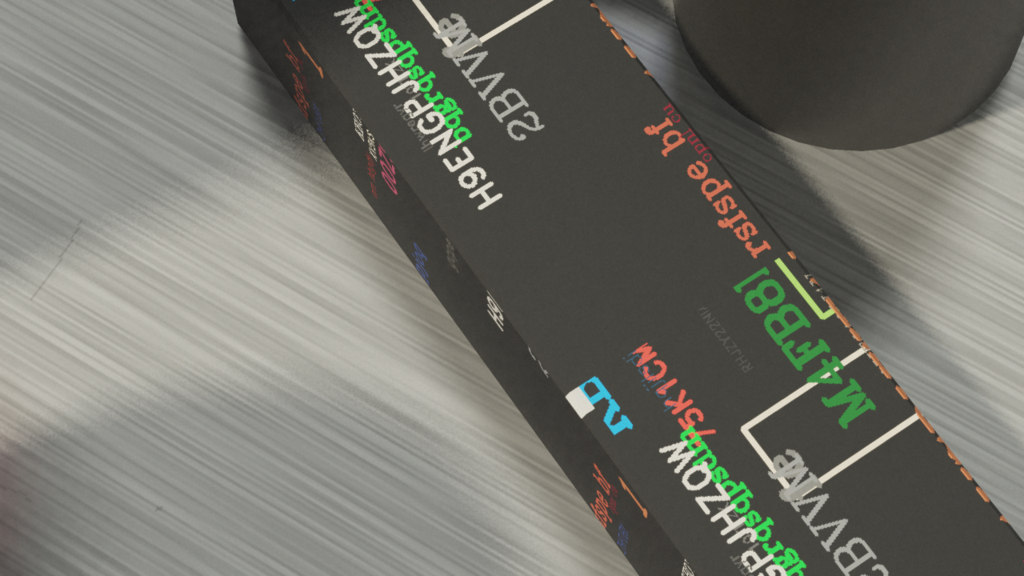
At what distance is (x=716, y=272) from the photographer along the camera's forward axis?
1.261 ft

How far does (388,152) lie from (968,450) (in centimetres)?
11.2

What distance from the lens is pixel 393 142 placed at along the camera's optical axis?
0.394 meters

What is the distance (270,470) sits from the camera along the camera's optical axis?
0.410m

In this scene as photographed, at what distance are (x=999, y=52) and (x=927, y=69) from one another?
0.060ft

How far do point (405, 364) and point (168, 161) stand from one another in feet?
0.194

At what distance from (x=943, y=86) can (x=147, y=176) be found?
0.143m

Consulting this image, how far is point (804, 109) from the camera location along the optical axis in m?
0.423

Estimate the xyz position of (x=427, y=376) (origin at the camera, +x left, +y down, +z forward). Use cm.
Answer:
(1.5, 1.5, 41.7)

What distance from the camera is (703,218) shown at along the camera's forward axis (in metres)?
0.388

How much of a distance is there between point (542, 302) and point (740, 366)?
3.3 cm

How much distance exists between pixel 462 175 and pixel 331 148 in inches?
1.86

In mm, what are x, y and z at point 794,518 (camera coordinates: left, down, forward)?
(-43, 35, 368)

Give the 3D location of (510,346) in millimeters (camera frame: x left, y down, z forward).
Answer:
(0, 10, 392)

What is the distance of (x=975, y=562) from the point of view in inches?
14.37

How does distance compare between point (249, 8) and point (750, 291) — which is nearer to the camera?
point (750, 291)

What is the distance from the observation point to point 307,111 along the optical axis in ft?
1.418

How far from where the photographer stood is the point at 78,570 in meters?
0.403

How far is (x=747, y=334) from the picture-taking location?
380mm

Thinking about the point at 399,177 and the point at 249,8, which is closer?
the point at 399,177
